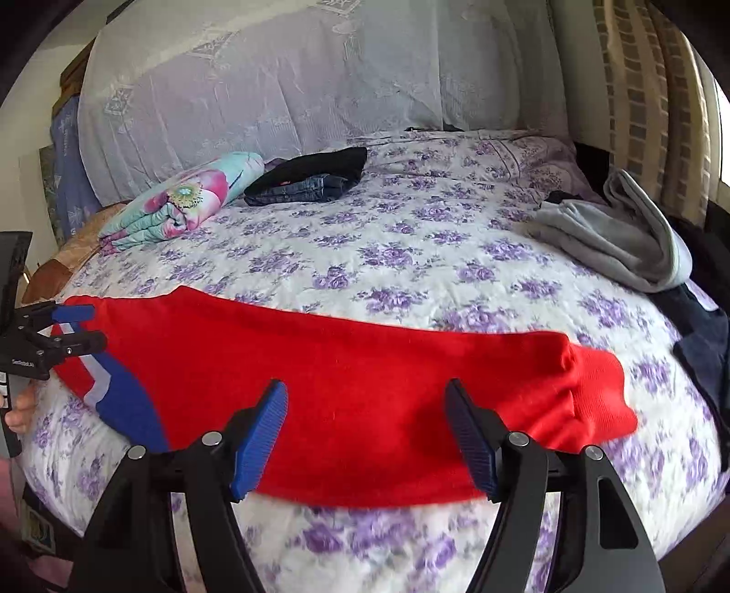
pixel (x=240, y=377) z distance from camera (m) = 0.20
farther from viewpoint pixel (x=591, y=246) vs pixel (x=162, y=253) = pixel (x=162, y=253)
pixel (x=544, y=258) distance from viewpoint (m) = 0.32
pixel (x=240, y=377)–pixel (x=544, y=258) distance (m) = 0.37
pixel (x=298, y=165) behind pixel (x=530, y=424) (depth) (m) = 0.48
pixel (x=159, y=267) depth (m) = 0.39
